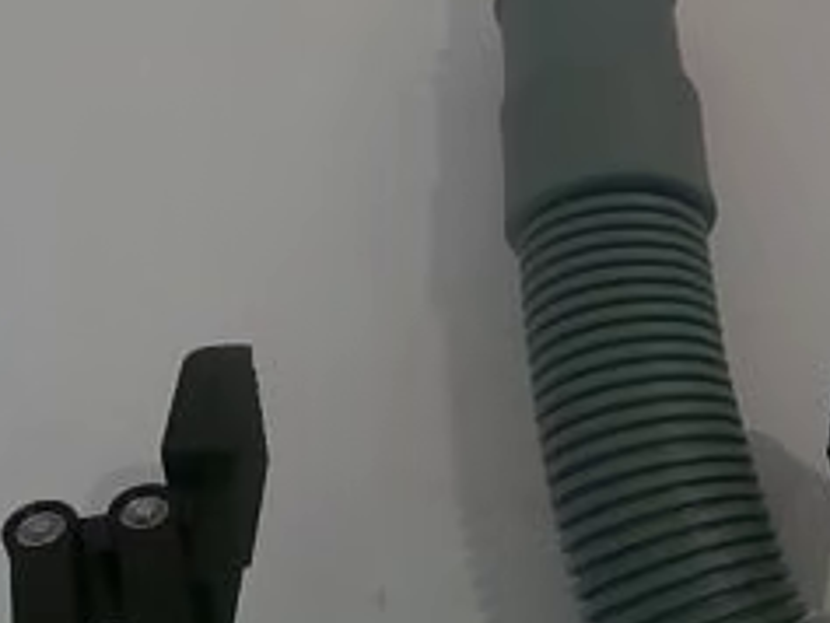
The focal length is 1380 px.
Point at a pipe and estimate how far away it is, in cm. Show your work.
Location: (604, 309)
Opposite edges: (526, 357), (721, 312)
Apparent size = sqrt((721 - 526)^2 + (357 - 312)^2) = 200 px
Physical size: about 2.0 cm
Distance from the camera = focal length * physical size / apparent size = 1380 * 2.0 / 200 = 13.8 cm
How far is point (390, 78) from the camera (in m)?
0.178
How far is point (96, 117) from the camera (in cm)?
17.1
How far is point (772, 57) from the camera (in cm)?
18.6
